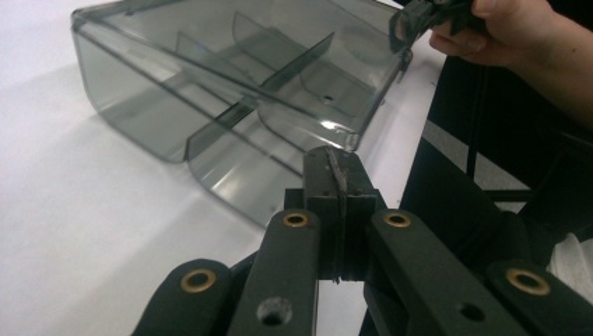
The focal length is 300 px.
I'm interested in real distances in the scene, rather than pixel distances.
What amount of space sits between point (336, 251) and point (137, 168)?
0.354 feet

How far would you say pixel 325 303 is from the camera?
13.3 cm

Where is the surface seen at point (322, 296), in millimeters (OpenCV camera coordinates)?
(11, 57, 135)

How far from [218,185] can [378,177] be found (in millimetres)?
103

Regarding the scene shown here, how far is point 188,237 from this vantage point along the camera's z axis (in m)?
0.13

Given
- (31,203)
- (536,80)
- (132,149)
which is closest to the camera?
(31,203)

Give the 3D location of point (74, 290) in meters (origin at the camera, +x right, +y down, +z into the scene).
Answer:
(-0.077, 0.042, 0.104)

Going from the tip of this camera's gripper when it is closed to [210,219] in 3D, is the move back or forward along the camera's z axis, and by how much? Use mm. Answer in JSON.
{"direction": "forward", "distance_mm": 25}

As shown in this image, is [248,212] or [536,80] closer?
[248,212]

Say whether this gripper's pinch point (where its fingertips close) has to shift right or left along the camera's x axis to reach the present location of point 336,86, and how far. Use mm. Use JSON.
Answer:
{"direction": "right", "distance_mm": 23}

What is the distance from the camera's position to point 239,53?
23.1 cm

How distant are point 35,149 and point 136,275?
0.243ft

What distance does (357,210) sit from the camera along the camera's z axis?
0.251 ft

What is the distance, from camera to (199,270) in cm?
5.8

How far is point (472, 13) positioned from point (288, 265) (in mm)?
298

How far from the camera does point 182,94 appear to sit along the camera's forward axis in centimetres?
18.2

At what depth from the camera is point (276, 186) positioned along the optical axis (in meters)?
0.16

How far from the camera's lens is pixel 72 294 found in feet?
0.34

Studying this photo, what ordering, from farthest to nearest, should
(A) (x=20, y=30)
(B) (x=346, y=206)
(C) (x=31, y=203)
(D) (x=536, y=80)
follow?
1. (D) (x=536, y=80)
2. (A) (x=20, y=30)
3. (C) (x=31, y=203)
4. (B) (x=346, y=206)

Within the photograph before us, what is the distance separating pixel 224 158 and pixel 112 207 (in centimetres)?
5.7

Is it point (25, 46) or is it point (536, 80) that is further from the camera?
point (536, 80)

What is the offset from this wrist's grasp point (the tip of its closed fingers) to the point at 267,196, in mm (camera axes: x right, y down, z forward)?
(-24, 7, 43)

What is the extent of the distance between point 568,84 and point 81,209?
412 millimetres

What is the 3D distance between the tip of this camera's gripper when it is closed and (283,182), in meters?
0.06

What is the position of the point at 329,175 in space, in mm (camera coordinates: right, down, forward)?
(9, 2, 87)

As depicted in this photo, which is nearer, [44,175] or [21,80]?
[44,175]

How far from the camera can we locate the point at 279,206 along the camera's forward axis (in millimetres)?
154
